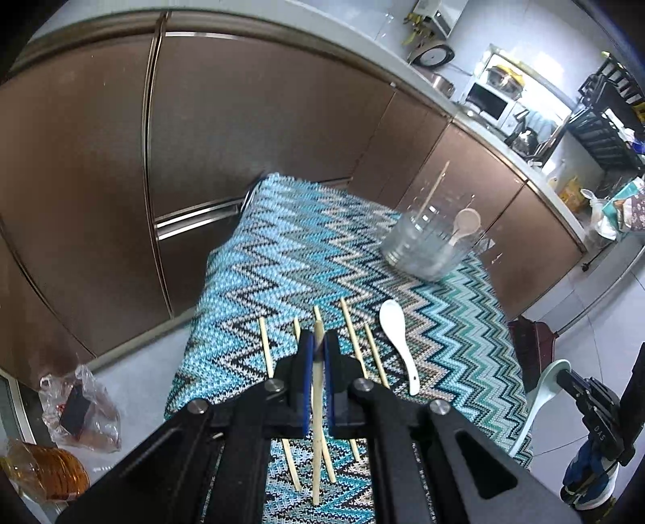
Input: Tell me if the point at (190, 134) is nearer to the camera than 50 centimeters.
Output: Yes
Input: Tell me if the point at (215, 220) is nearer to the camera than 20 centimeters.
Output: No
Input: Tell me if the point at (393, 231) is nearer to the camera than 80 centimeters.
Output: Yes
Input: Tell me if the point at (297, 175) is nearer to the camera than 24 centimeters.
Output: No
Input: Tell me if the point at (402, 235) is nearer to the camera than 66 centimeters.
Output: Yes
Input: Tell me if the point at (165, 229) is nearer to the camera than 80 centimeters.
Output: Yes
